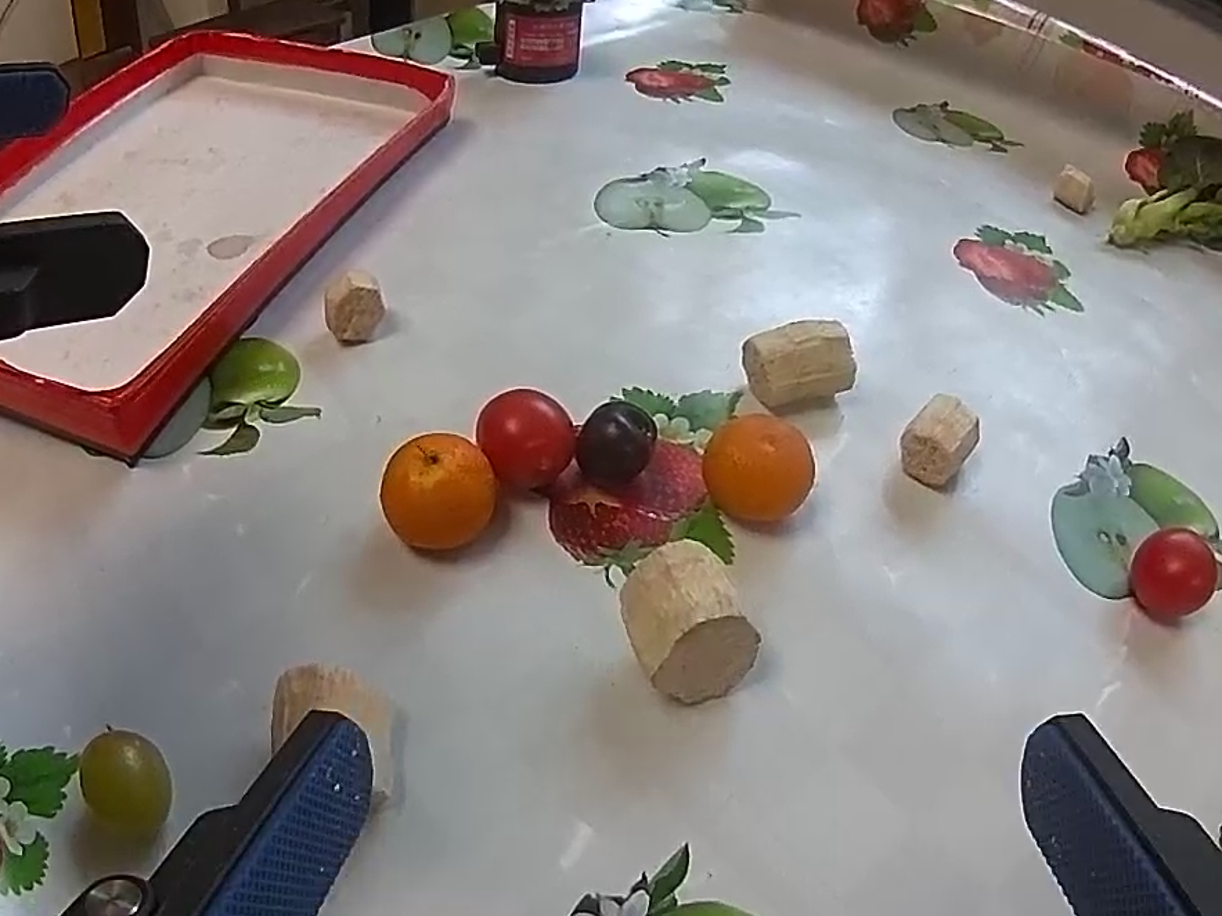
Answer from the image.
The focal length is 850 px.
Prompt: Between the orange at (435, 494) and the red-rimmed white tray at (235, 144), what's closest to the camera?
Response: The orange

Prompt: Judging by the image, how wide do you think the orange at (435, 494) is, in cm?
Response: 3.5 centimeters

